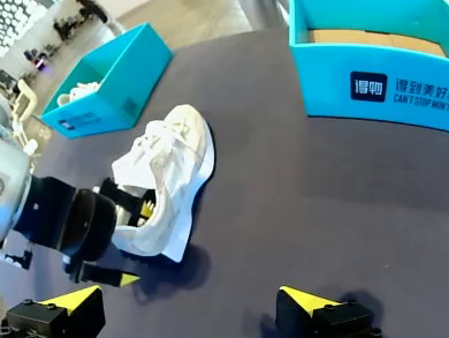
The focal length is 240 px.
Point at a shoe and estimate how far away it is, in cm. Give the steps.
Location: (170, 160)
Opposite edges: (112, 162), (197, 193)
Size in the image = √((197 − 112)² + (193 − 162)²) = 90 px
True size ≈ 13.8 cm
Distance = focal length × true size / size in the image = 240 × 13.8 / 90 = 36.8 cm
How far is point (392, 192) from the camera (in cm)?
24.7
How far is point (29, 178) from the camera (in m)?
0.190
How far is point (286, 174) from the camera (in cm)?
33.8
